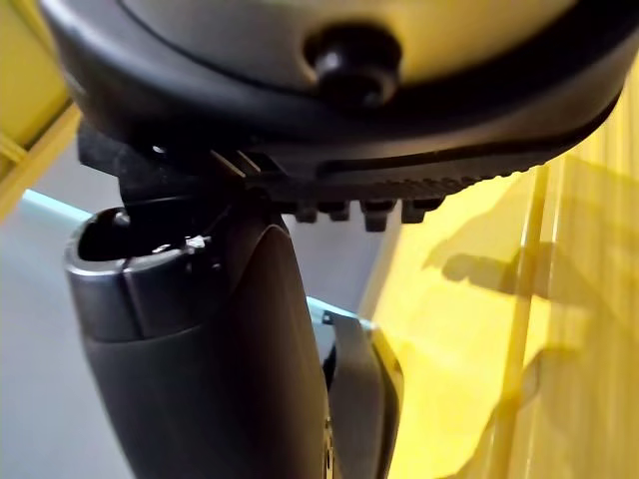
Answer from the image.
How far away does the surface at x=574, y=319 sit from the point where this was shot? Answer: 8.9 cm.
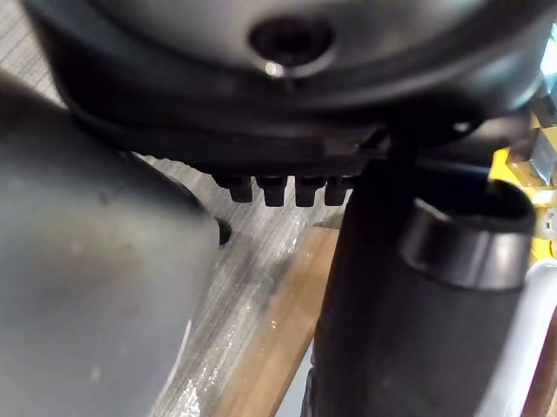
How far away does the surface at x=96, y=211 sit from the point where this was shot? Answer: 6.0 cm.
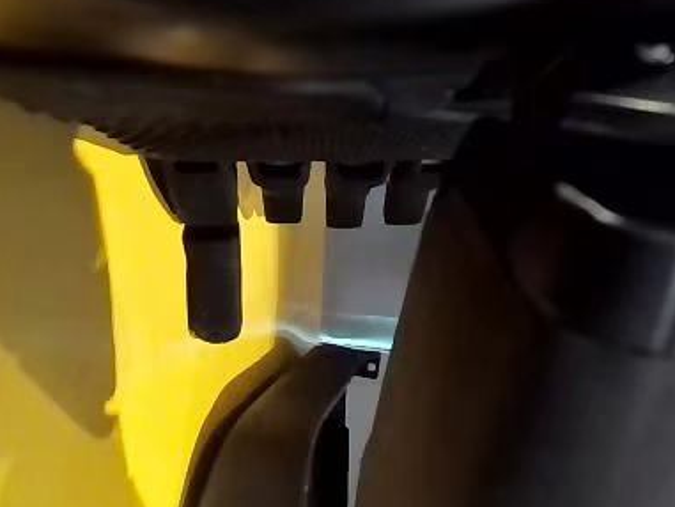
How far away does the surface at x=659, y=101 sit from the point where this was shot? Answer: 5.2 cm.
